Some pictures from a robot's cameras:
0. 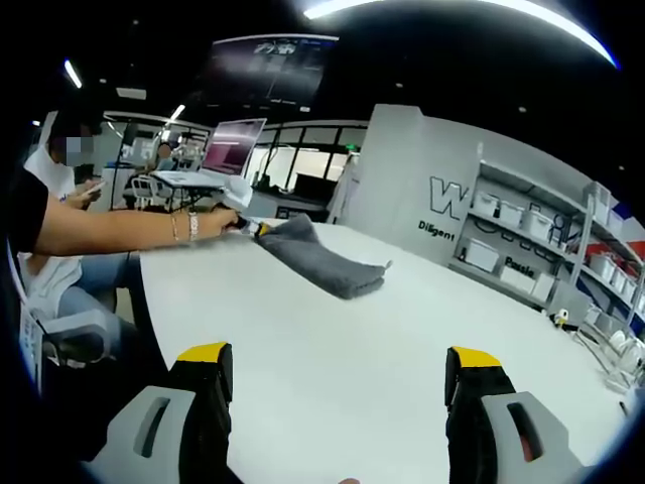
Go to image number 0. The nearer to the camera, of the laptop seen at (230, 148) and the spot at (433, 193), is the laptop seen at (230, 148).
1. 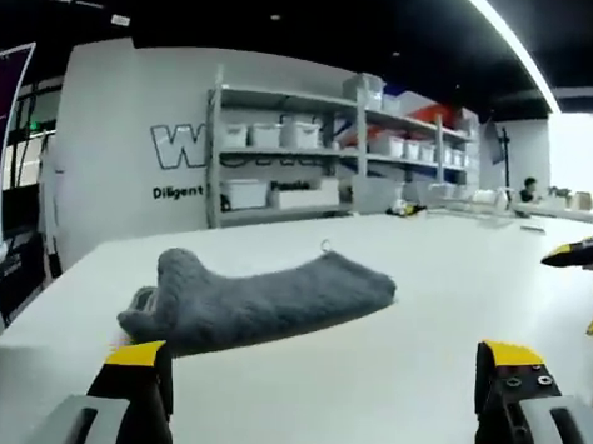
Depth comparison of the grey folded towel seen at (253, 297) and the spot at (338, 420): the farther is the grey folded towel seen at (253, 297).
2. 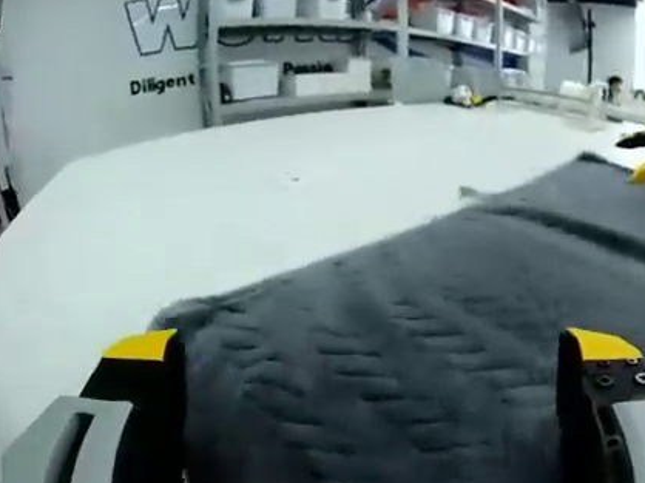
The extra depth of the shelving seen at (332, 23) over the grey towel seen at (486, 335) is 172.5 centimetres.
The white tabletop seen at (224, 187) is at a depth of 43.1 centimetres.
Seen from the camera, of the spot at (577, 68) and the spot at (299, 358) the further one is the spot at (577, 68).
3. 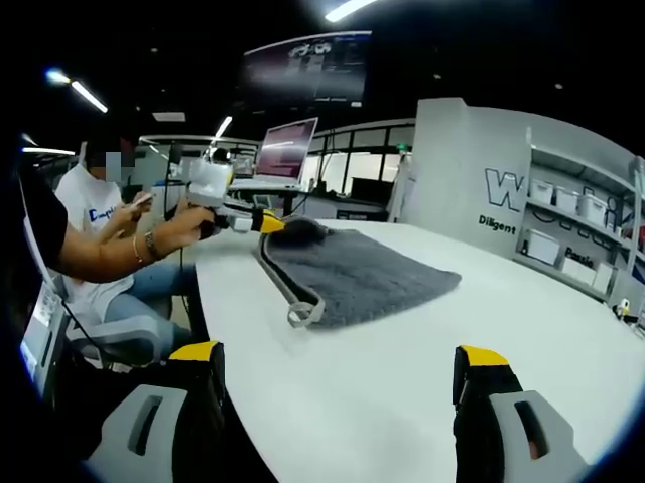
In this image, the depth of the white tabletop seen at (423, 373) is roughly 16.2 centimetres.
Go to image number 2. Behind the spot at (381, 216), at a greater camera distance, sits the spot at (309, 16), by 157.8 centimetres.
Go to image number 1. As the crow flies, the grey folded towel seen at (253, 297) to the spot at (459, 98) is 555.1 centimetres.
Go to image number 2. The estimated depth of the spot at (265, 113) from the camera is 249.7 centimetres.
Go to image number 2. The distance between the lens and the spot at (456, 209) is 32.6 centimetres.
